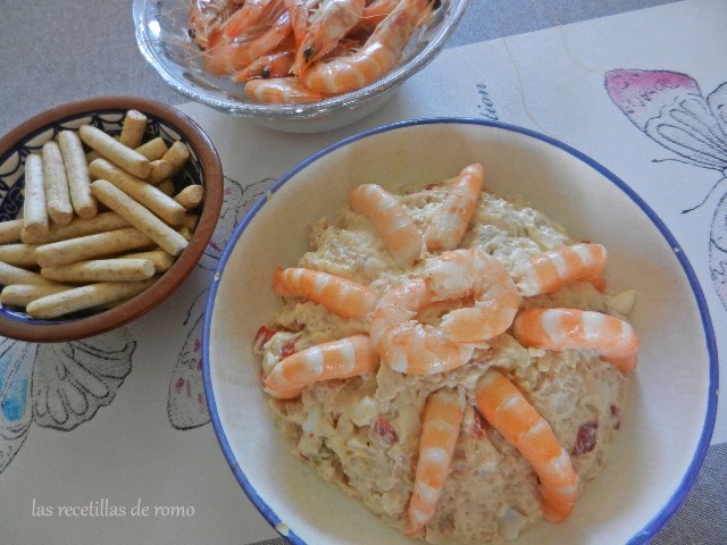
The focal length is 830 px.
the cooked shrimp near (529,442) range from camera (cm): 35
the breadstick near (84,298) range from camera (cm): 41
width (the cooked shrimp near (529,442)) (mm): 17
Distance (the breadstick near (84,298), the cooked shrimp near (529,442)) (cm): 22
